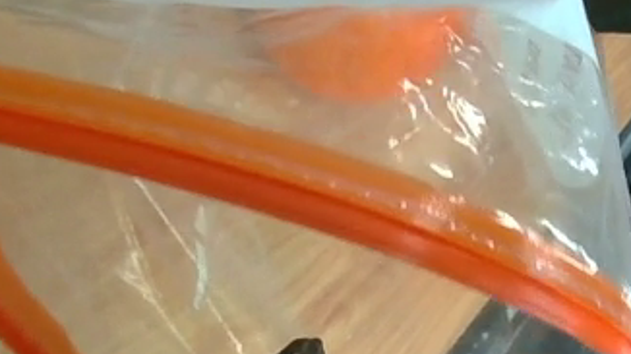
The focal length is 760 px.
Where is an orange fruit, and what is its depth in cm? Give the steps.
Position in the image: (341, 55)
Edge pixels: (270, 56), (448, 56)
Size in the image = 448 - 270 = 178 px
Actual size ≈ 2.6 cm
Depth = focal length × actual size / size in the image = 760 × 2.6 / 178 = 11.1 cm
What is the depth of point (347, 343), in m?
0.302
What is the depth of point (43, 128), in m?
0.092
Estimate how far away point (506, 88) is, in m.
0.108
